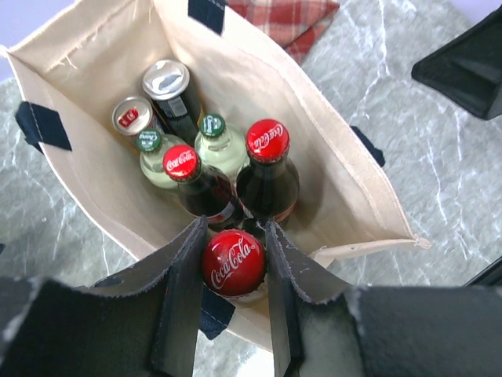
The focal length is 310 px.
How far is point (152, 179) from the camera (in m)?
0.364
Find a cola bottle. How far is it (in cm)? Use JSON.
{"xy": [205, 188], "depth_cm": 27.5}
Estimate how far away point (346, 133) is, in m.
0.222
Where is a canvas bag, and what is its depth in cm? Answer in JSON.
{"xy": [86, 60], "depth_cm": 28.8}
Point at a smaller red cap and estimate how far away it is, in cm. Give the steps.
Pixel: (180, 159)
Edges: (181, 144), (181, 180)
Apparent span = 180 - 144 = 36 px
Physical span: about 2.7 cm
Distance = focal length * physical span / apparent span = 310 * 2.7 / 36 = 23.2 cm
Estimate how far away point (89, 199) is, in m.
0.226
